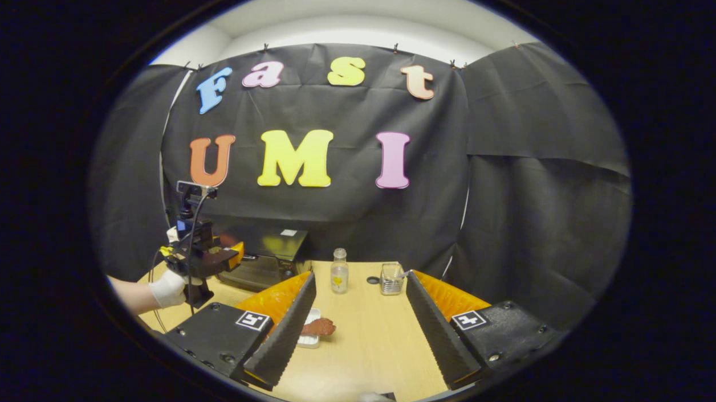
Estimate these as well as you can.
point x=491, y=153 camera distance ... 0.686 metres
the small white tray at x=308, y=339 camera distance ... 0.316 metres
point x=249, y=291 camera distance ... 0.482 metres
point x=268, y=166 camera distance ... 0.787 metres
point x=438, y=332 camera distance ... 0.065 metres
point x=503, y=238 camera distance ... 0.603 metres
